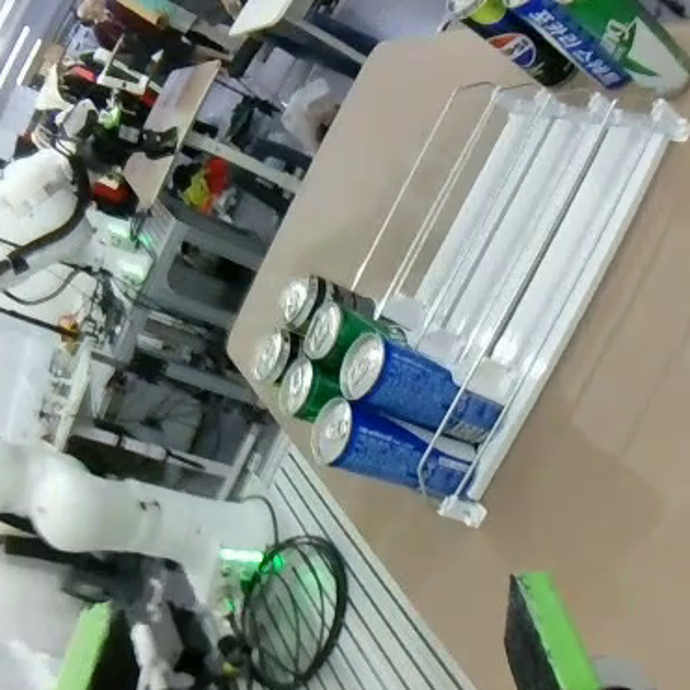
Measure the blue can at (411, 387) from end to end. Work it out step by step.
True span ≈ 13.1 cm
Edges: (345, 360), (495, 421)
Span in pixels = sqrt((495 - 345)^2 + (421 - 360)^2) = 162 px
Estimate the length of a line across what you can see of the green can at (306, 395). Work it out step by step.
True span ≈ 4.3 cm
Edges: (294, 416), (321, 371)
Span in pixels = sqrt((321 - 294)^2 + (416 - 371)^2) = 52 px
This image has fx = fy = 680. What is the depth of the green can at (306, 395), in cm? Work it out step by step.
Distance from the camera = focal length * true span / span in pixels = 680 * 4.3 / 52 = 56.2 cm
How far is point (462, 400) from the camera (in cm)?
51.5
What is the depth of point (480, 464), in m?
0.55
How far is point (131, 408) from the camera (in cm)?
332.5
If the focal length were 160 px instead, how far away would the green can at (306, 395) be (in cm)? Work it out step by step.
Distance from the camera = focal length * true span / span in pixels = 160 * 4.3 / 52 = 13.2 cm
